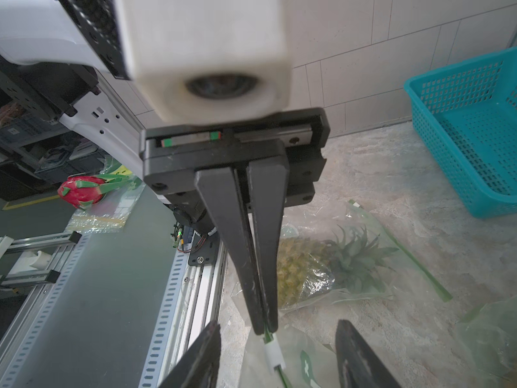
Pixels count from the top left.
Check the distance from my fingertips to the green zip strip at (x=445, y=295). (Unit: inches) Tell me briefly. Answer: About 15.6 in from the green zip strip at (x=445, y=295).
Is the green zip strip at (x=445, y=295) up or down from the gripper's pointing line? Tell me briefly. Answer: Shift down.
